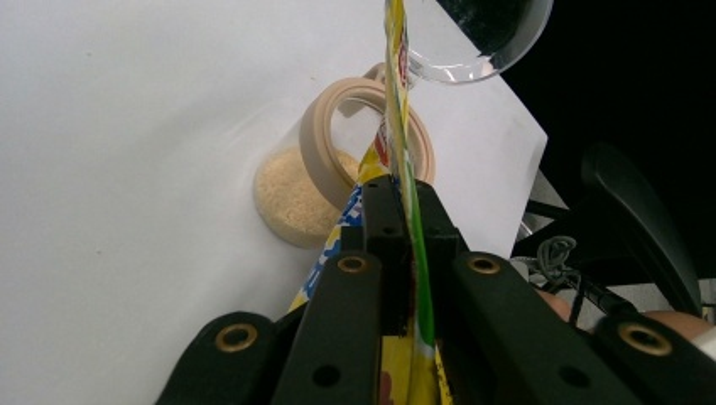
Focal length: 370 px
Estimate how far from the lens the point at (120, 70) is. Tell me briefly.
Close to 22.3 cm.

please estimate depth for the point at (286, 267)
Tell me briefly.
The depth is 24.4 cm.

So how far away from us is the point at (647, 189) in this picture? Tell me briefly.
The point at (647, 189) sits about 45.1 cm away.

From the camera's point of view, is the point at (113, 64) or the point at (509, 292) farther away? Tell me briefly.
The point at (113, 64) is further away.

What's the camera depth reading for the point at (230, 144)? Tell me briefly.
The camera is 24.8 cm from the point at (230, 144).

